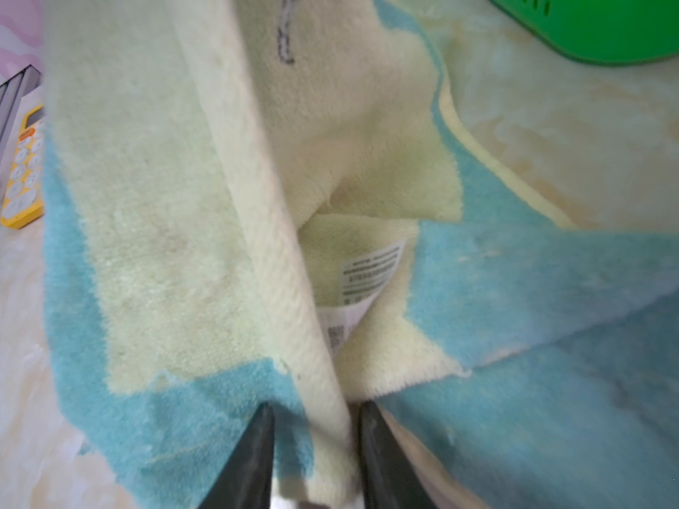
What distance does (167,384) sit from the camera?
0.091 m

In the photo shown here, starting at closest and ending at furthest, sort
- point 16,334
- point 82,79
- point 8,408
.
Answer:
point 82,79 < point 8,408 < point 16,334

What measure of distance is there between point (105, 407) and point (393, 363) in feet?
0.330

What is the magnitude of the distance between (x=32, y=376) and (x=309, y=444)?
17.5 cm

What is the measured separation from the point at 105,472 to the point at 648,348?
0.199m

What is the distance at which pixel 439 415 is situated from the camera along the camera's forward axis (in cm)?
9.2

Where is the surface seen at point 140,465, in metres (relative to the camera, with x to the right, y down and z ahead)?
(-0.068, 0.068, 0.091)

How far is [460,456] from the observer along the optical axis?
0.088m

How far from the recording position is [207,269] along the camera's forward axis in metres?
0.087

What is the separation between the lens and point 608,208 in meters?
0.110

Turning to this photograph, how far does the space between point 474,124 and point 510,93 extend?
0.023 metres

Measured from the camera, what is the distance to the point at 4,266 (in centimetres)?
19.5

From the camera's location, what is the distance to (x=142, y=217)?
0.081 m

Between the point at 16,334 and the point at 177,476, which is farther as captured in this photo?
the point at 16,334

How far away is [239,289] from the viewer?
90 mm

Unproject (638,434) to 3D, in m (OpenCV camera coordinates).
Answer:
(0.078, 0.044, 0.082)

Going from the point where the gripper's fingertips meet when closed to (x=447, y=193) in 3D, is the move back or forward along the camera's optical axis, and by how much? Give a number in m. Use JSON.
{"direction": "forward", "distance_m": 0.028}

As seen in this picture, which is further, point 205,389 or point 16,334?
point 16,334

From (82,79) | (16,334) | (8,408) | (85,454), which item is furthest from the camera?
(16,334)

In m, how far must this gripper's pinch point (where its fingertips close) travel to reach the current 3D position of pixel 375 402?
0.022

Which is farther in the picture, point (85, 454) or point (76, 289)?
point (85, 454)

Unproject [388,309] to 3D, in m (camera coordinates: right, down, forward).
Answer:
(0.016, 0.018, 0.100)

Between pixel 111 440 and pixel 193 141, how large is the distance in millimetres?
101

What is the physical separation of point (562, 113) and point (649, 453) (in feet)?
0.384

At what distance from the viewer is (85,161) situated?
0.076m

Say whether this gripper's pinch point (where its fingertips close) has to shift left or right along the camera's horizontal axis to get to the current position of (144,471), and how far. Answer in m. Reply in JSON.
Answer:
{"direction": "left", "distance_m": 0.057}

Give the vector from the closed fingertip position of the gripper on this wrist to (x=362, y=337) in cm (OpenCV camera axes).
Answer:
(1.7, -2.4, 0.4)
